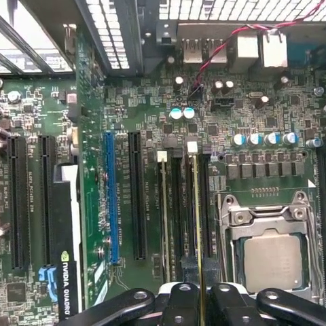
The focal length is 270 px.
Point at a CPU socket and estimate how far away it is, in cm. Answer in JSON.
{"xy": [271, 251], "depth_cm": 19.7}
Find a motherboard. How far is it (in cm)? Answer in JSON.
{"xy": [250, 108], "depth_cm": 20.7}
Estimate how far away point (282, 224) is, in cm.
20.0
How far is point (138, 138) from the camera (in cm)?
18.8
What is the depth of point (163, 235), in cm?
19.5
